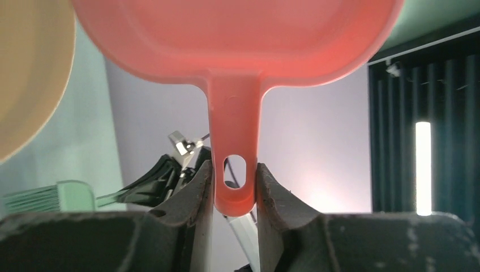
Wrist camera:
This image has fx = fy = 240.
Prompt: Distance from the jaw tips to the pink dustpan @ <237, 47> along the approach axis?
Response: Approx. 3.6 cm.

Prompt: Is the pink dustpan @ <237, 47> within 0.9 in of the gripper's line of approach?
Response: No

